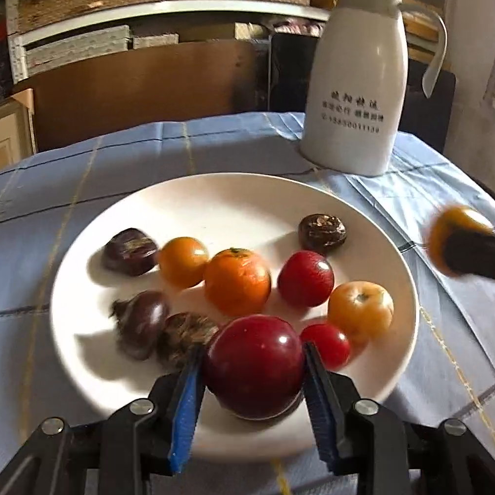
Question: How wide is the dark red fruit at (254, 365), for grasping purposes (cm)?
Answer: 3.7 cm

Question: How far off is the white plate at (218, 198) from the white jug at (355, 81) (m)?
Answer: 0.232 m

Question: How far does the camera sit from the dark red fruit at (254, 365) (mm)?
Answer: 98 mm

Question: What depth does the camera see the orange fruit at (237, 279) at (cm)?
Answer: 18.2 cm

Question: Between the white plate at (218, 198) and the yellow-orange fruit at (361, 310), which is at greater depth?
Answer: The white plate

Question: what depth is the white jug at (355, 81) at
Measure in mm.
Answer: 301 mm

